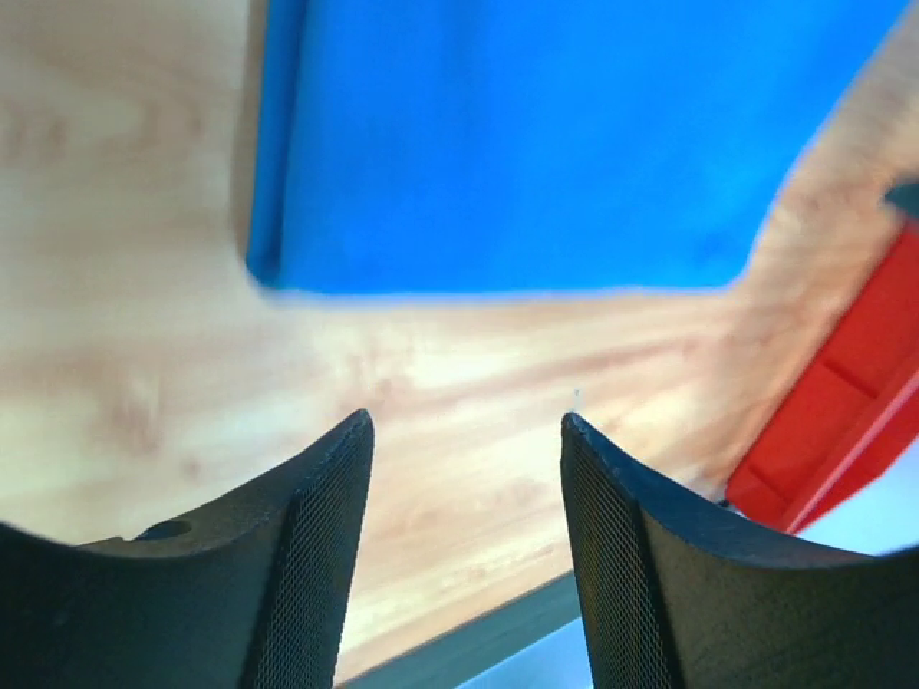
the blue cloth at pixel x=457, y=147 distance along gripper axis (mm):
59
